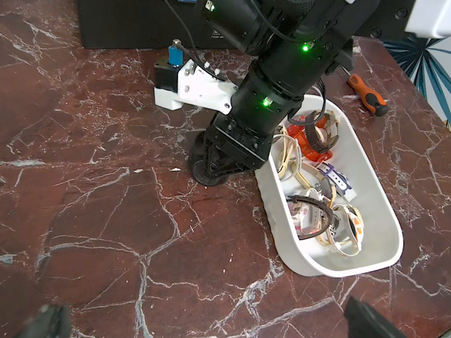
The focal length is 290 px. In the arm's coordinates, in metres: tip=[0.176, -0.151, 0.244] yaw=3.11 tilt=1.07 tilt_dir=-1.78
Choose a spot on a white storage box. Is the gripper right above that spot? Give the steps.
White storage box: at (349, 151)
Spot straight below the gripper: (131, 337)
Offset right in the picture ≈ 0.291 m
Offset up in the picture ≈ 0.230 m
Picture right, in the arm's axes = (cos(yaw), sin(yaw)) = (cos(3.11), sin(3.11)) = (-1.000, 0.032)
Picture up, in the arm's axes = (-sin(yaw), cos(yaw)) = (-0.032, -1.000)
Move = offset right × picture right + offset up × picture up = 0.291 × (-1.000, 0.032) + 0.230 × (-0.032, -1.000) = (-0.298, -0.221) m
Target = tip + move = (0.176, -0.151) + (-0.298, -0.221) = (-0.122, -0.372) m
Length of the move = √((-0.298)² + (-0.221)²) = 0.371 m
Lined up (within 0.02 m)? 0.371 ≥ 0.02, so no
